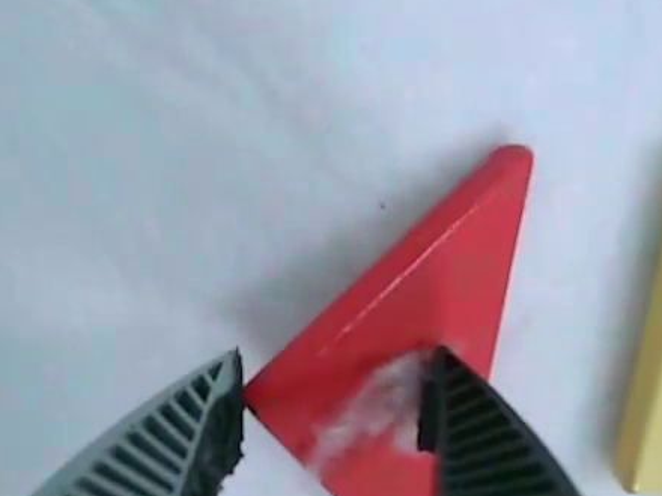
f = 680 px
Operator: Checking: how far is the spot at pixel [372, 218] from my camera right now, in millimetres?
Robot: 117 millimetres.
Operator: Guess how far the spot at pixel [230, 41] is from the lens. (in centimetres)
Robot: 11 centimetres.
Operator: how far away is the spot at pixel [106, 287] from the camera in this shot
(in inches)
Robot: 5 inches.
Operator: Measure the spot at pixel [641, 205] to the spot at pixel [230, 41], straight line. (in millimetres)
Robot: 73 millimetres.
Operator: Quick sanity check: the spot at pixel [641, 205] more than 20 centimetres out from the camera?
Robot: No.
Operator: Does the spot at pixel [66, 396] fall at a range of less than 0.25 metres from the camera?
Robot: Yes.
